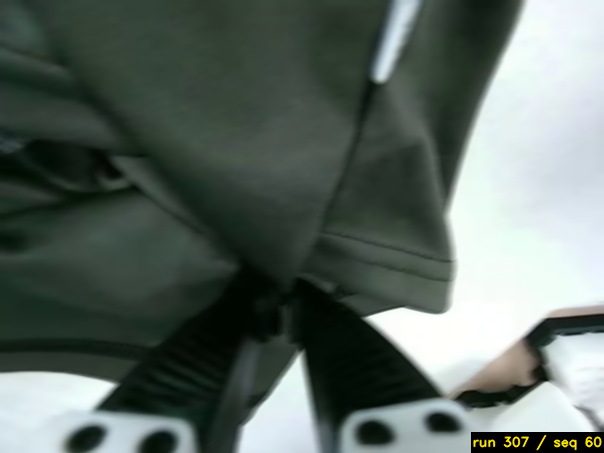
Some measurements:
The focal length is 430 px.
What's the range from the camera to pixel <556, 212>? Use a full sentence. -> The distance from the camera to pixel <556, 212> comes out to 154 mm.
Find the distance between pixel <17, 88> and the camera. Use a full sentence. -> Looking through the camera, pixel <17, 88> is about 100 mm away.
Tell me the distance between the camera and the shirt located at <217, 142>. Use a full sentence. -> The shirt located at <217, 142> lies at roughly 106 mm from the camera.
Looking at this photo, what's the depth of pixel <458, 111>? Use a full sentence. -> Pixel <458, 111> appears at a camera distance of 123 mm.
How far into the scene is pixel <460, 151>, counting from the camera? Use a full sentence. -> The estimated depth of pixel <460, 151> from the camera is 130 mm.
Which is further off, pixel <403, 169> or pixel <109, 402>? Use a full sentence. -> Comparing how far pixel <403, 169> and pixel <109, 402> are from the camera, the farther is pixel <403, 169>.
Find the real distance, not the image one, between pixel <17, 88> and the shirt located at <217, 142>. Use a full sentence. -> Taking depth into account, pixel <17, 88> and the shirt located at <217, 142> are 47 mm apart.
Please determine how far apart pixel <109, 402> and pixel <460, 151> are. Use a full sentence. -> Pixel <109, 402> and pixel <460, 151> are 112 mm apart.
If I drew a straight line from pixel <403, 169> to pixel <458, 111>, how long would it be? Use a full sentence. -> The real-world distance between pixel <403, 169> and pixel <458, 111> is approximately 22 mm.
